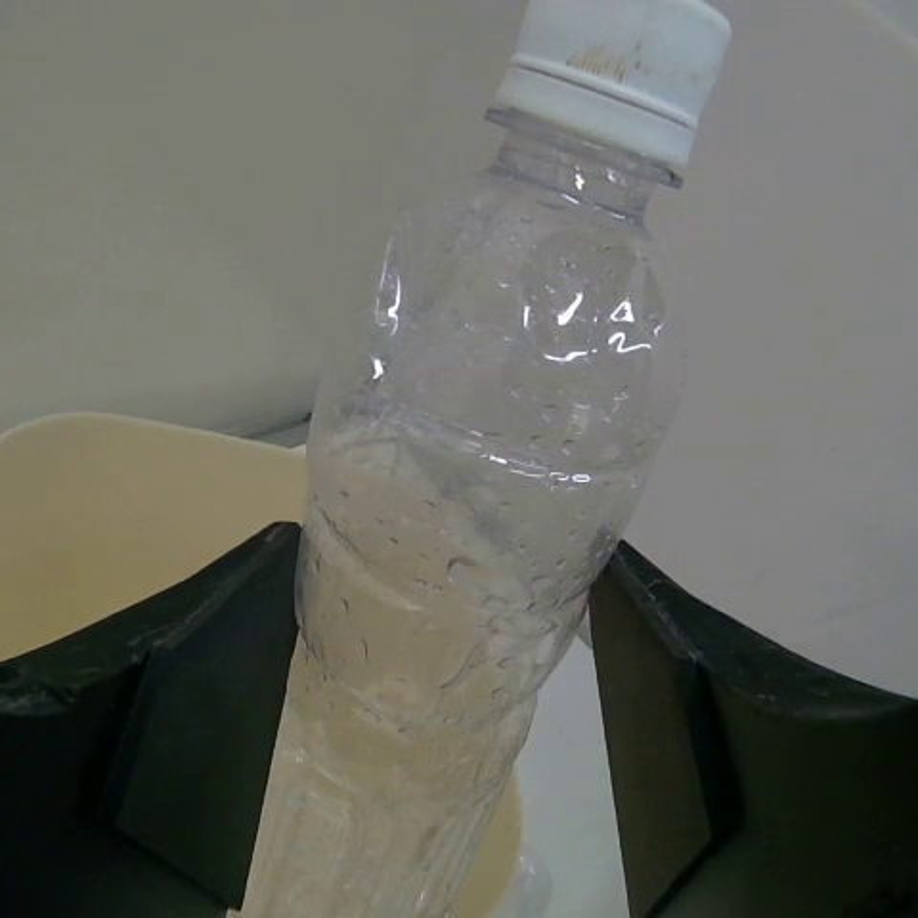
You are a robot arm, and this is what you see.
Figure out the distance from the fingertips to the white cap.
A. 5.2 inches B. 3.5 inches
B
